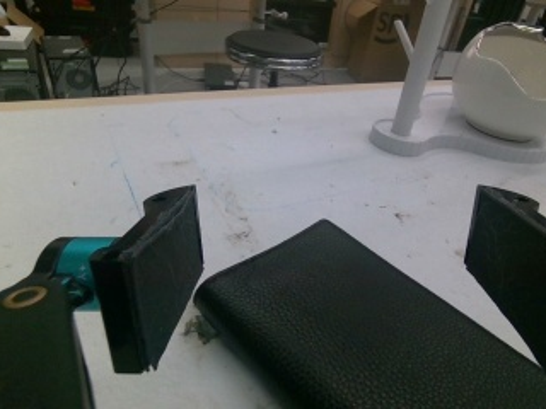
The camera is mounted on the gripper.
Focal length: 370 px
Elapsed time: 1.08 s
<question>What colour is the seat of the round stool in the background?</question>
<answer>The stool's seat is black.</answer>
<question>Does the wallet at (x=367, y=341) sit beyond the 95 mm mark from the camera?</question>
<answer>Yes</answer>
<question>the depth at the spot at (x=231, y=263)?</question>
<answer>~220 mm</answer>
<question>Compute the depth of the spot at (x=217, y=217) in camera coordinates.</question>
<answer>~254 mm</answer>
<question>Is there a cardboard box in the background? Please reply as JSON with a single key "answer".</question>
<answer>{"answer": "yes"}</answer>
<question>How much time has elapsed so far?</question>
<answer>The elapsed time is 1.08 s.</answer>
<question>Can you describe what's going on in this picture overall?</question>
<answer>A gripper with two black jaws is reaching over a white, slightly dirty tabletop, with a black leather-textured item lying between the jaws. A white stand and a shiny white rounded container sit toward the right of the table. Behind it are a round stool, a cardboard box and some computer equipment.</answer>
